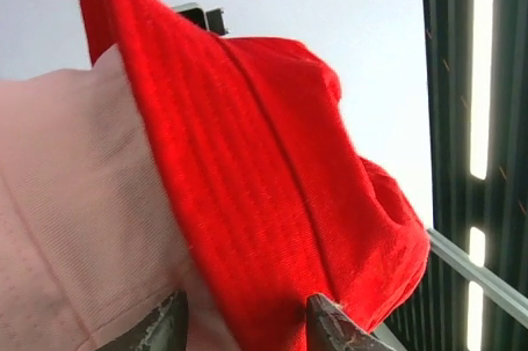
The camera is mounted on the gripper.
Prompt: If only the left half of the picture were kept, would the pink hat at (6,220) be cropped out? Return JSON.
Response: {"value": "no"}

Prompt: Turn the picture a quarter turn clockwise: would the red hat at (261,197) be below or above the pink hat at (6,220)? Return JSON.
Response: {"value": "below"}

